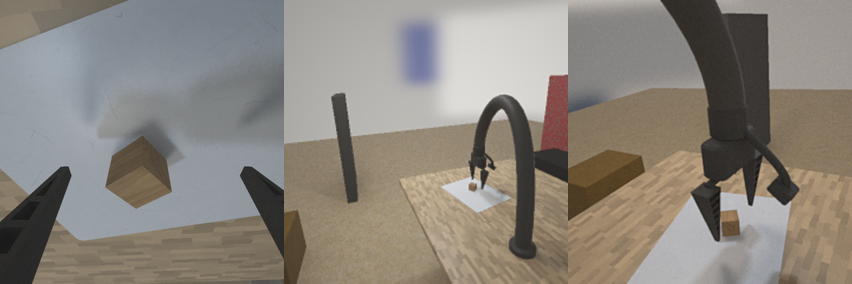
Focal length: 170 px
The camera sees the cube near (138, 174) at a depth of 11.3 cm.
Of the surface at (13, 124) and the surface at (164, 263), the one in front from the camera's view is the surface at (13, 124).
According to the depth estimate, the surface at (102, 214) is 20.1 cm from the camera.
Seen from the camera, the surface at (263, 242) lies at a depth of 24.9 cm.
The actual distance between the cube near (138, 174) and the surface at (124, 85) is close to 5.9 cm.
